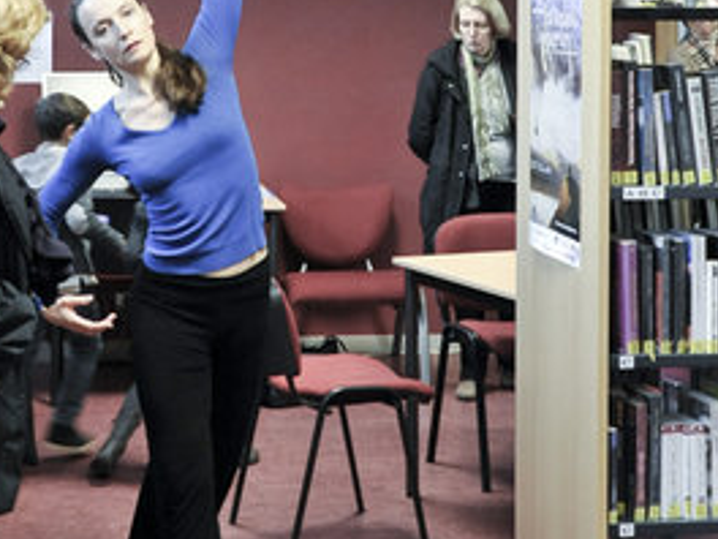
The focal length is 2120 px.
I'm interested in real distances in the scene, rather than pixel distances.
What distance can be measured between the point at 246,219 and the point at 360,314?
16.8 feet

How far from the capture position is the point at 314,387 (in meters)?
6.05

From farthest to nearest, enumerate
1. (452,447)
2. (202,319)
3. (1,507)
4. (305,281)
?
1. (305,281)
2. (452,447)
3. (202,319)
4. (1,507)

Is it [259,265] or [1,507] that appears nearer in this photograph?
[1,507]

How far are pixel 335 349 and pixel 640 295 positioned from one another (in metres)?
4.99

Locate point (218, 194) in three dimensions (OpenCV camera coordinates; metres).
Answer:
(-0.31, -0.16, 4.64)

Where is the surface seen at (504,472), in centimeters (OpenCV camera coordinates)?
(50, 69, 723)

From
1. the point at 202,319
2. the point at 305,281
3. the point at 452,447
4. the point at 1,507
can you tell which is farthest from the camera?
the point at 305,281

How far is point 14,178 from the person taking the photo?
3.81m

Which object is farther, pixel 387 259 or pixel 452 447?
pixel 387 259

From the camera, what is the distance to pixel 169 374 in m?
4.62

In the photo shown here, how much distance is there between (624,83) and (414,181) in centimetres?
581

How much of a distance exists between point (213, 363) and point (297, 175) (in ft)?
16.9

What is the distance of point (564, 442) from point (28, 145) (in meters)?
5.64

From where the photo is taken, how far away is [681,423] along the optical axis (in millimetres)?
4209

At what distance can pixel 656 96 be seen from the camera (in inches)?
162

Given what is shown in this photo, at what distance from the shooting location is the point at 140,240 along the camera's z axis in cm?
768

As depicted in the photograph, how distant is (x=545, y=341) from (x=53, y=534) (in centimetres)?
244

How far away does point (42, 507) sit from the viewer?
677 centimetres

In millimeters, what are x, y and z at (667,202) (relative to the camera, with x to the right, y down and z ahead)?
(655, -141, 4524)

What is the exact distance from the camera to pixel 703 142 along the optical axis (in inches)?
164

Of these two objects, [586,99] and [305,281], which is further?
[305,281]

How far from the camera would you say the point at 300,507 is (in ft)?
19.6
